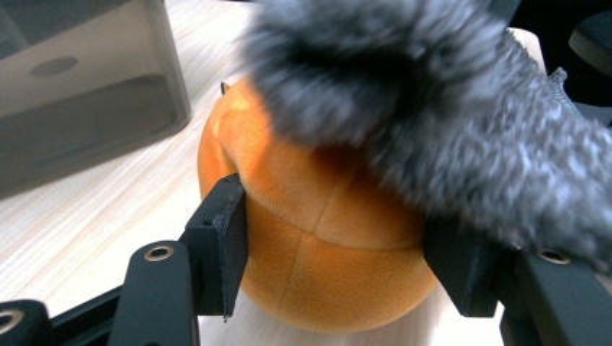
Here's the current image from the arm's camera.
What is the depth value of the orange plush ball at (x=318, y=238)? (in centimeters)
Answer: 8.4 cm
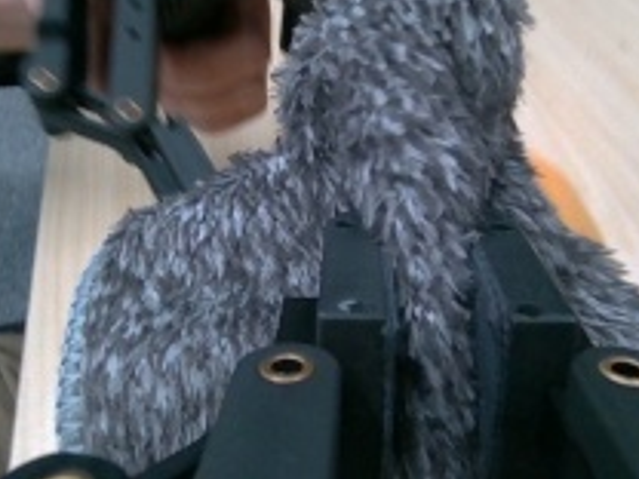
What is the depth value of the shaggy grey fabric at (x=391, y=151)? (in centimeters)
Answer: 9.2 cm
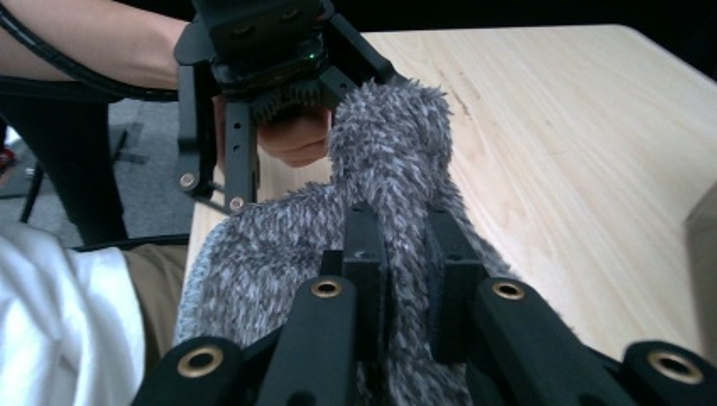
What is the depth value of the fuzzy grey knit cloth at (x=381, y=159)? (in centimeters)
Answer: 9.7 cm
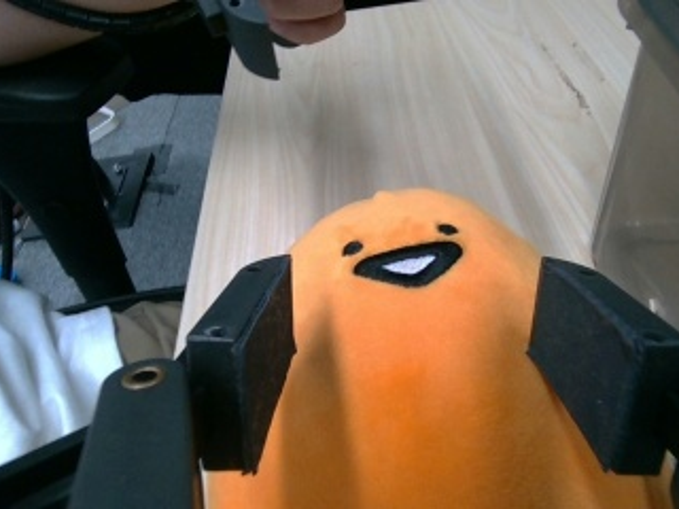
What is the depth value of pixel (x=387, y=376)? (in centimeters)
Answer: 9.8 cm
